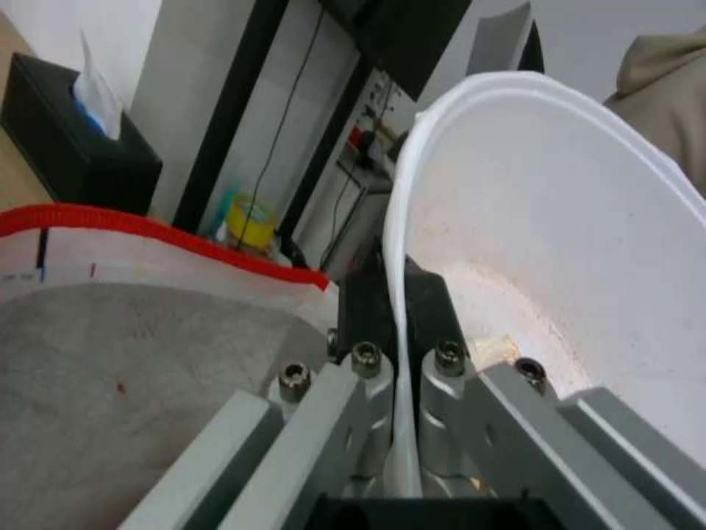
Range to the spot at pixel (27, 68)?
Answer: Approximately 21.6 in.
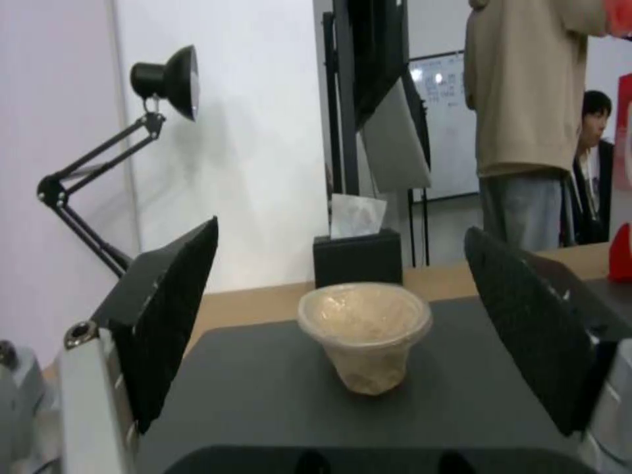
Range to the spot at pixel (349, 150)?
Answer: Approximately 39.3 in.
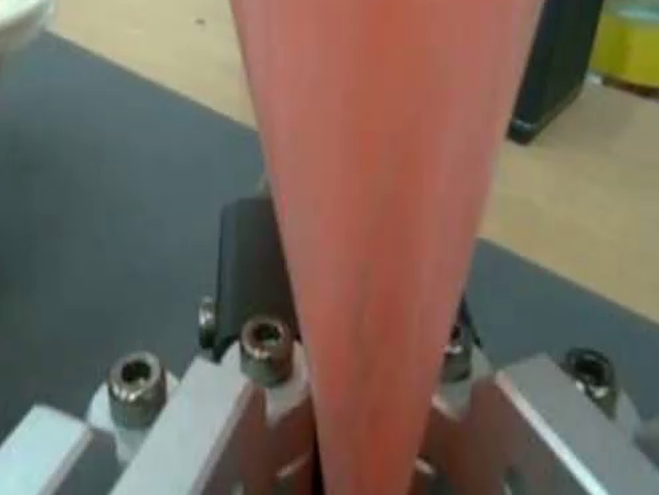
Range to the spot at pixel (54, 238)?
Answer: Approximately 9.9 in.
